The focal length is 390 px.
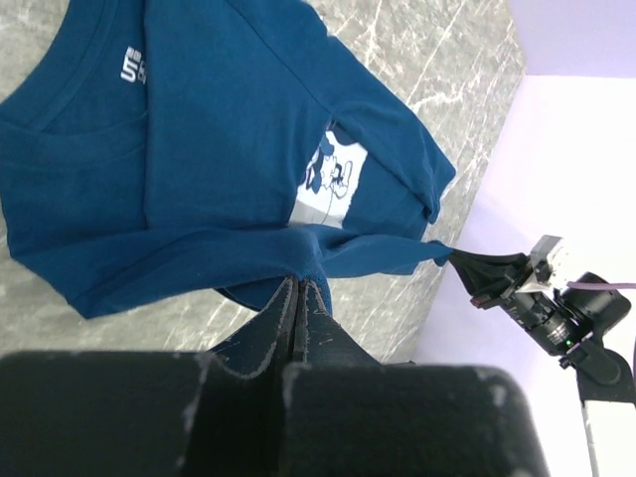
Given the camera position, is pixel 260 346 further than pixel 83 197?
No

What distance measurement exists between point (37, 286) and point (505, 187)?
85.4 centimetres

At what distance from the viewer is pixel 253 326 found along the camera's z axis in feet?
0.312

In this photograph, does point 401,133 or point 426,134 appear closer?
point 401,133

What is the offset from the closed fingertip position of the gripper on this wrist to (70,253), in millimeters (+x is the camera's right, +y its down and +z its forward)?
(-167, -9, 121)

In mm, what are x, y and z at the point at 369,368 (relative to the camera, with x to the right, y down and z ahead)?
(5, 11, 33)

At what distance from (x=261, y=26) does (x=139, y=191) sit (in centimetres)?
17.4

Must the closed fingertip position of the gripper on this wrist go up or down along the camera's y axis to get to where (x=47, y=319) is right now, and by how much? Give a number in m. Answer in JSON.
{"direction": "down", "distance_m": 0.041}

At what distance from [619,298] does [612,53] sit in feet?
1.605

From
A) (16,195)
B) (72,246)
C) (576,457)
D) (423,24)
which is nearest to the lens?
(16,195)

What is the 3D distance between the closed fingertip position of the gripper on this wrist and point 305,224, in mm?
307

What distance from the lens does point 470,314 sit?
2.761 feet

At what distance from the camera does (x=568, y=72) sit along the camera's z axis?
0.805 metres

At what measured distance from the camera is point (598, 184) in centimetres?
75.1

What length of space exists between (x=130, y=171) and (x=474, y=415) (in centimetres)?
31.1

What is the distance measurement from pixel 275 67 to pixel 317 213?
0.173m

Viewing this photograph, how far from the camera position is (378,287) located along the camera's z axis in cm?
65.4

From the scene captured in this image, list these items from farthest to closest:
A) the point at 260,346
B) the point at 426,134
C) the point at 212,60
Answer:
the point at 426,134 > the point at 212,60 > the point at 260,346

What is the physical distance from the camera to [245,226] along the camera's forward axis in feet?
1.282

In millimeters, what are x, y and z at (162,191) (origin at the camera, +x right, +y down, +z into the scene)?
(-125, -40, 314)

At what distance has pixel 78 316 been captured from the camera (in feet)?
0.994

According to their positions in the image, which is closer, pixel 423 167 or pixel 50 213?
pixel 50 213

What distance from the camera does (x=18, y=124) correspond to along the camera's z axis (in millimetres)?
235

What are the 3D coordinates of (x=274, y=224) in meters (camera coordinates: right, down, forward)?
(-0.045, -0.018, 0.418)

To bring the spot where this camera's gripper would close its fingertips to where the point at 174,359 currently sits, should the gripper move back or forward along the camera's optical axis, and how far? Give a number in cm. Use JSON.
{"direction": "back", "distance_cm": 11.5}

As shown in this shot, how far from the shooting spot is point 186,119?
310 mm

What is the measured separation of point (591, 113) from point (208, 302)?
837 millimetres
